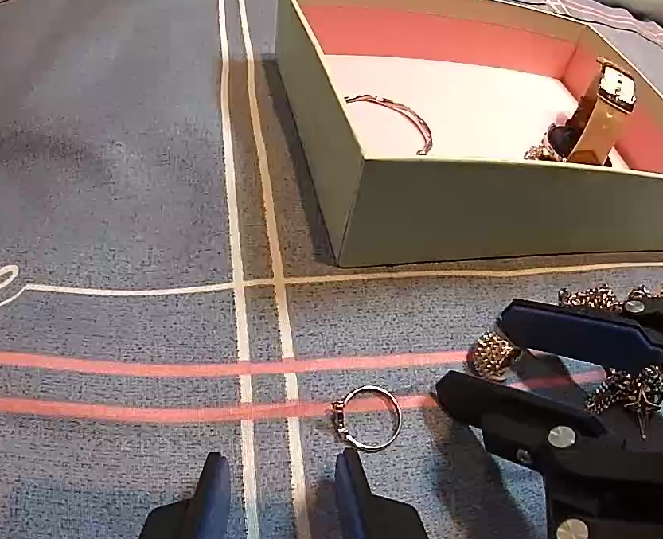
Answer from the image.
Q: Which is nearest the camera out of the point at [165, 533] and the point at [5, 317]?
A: the point at [165, 533]
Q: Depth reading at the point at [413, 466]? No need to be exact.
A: about 13 centimeters
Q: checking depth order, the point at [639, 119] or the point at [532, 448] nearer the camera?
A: the point at [532, 448]
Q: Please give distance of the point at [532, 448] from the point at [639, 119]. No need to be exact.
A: about 22 centimeters
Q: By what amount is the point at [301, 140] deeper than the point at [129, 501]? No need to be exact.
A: about 10 centimeters
